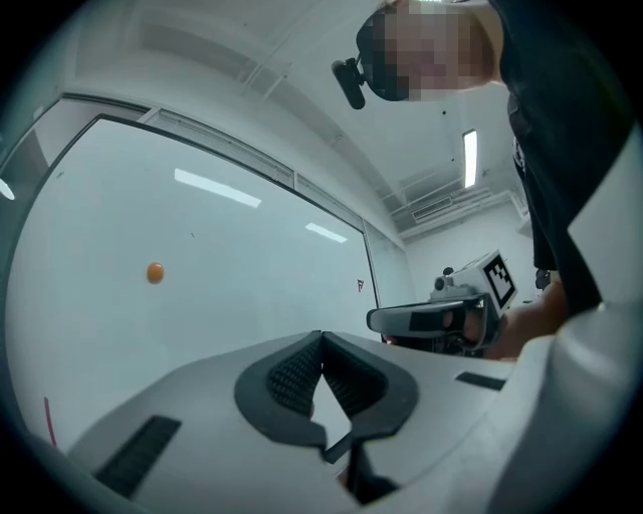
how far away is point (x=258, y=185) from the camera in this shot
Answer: ~0.41 m.
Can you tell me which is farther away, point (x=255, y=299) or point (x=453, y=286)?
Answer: Point (x=255, y=299).
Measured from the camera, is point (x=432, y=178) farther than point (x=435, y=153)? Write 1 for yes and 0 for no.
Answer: 1
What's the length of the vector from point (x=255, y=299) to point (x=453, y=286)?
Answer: ~0.36 m.
